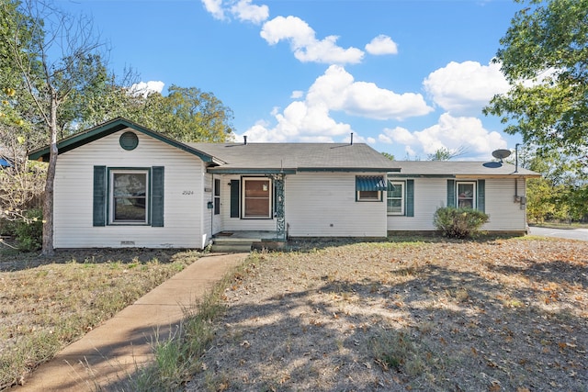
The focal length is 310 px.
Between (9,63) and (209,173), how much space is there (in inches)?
336

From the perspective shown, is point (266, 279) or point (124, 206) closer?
point (266, 279)

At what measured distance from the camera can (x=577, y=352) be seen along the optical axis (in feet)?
12.0

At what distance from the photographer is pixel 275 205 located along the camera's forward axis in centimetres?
1196

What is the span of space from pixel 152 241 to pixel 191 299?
4844 mm

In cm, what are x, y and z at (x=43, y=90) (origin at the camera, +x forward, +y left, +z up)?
(1319, 1065, 449)

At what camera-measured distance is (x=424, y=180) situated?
44.4 feet

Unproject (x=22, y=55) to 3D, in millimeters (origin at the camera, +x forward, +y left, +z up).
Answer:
(9586, 8392, 4345)

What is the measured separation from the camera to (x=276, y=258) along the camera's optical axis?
870 cm

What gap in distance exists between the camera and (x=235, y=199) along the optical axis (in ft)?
39.1

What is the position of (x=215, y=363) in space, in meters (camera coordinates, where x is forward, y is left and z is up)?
(3.28, 0.83, -1.77)

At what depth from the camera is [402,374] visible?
312cm

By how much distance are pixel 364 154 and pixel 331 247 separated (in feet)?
15.7

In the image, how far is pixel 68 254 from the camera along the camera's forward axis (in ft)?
29.0

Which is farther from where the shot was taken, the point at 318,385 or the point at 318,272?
the point at 318,272

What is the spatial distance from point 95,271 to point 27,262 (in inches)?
98.5

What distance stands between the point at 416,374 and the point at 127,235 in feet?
29.0

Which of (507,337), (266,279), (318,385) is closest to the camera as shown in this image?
(318,385)

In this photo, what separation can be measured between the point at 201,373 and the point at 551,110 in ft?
33.6

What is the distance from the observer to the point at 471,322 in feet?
14.3

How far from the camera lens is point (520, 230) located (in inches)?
542

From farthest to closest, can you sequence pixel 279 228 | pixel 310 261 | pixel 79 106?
pixel 79 106
pixel 279 228
pixel 310 261
